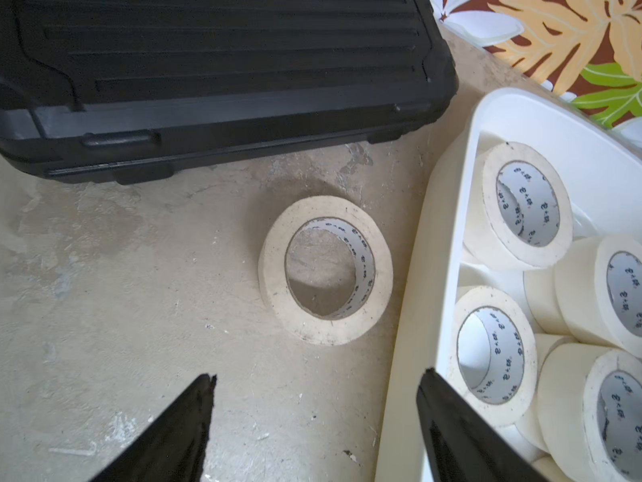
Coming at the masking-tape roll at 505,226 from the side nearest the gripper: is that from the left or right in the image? Left.
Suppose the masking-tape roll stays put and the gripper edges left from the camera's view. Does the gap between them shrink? No.
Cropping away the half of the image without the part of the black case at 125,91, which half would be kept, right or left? Left.
